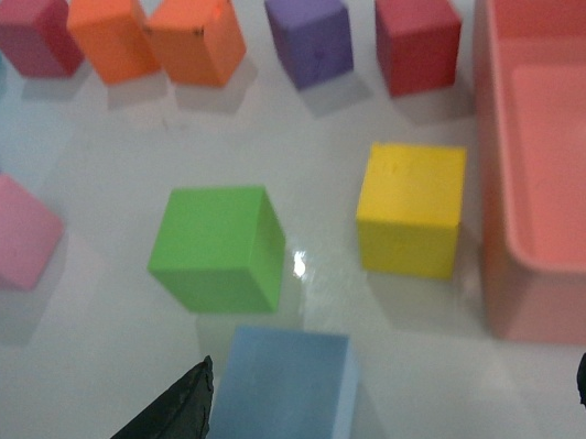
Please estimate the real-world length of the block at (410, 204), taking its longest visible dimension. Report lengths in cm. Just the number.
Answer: 8.4
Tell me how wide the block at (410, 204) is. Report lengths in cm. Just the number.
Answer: 5.8
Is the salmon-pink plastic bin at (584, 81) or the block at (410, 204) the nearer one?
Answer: block
